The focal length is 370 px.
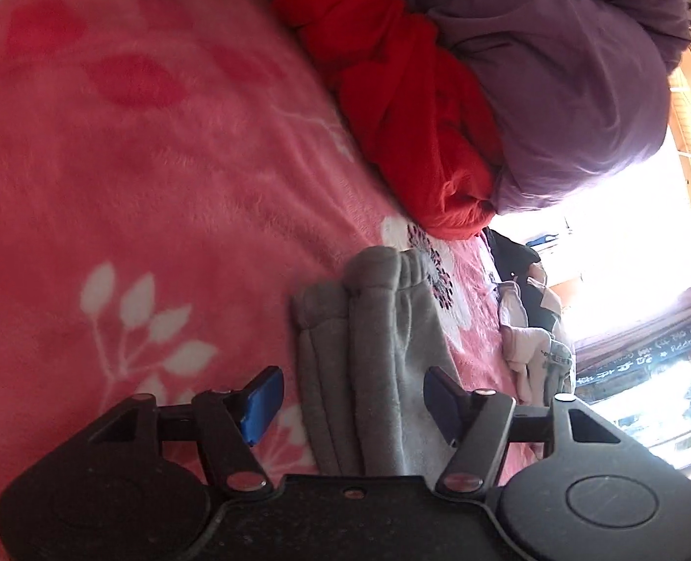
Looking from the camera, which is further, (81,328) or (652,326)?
(652,326)

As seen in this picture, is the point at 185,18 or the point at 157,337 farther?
the point at 185,18

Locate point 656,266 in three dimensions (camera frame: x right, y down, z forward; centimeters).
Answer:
(300.6, -16.3, 258.5)

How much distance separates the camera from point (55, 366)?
8.3 centimetres

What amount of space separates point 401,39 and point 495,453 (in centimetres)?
38.7

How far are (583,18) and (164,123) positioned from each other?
0.435 m

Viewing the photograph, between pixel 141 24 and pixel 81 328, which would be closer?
pixel 81 328

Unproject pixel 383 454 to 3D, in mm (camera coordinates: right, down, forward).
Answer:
(17, 78, 151)

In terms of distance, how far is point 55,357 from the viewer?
0.084 m

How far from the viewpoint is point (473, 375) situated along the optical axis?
388mm

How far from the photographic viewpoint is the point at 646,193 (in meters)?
2.495

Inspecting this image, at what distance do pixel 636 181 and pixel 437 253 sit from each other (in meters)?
3.412

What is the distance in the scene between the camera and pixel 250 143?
0.197 meters

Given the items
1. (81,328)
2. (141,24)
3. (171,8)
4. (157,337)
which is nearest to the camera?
(81,328)

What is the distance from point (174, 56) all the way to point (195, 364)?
6.58 inches

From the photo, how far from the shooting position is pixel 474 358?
41.8 cm

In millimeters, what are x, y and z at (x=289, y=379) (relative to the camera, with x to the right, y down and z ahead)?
(-26, 46, 166)

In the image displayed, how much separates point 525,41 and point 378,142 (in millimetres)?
215

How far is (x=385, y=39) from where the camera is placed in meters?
0.313

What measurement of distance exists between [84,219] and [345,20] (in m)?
0.303

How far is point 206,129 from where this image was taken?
0.169m

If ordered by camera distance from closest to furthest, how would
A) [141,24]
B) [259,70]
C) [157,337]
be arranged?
[157,337] < [141,24] < [259,70]

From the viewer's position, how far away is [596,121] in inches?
12.45
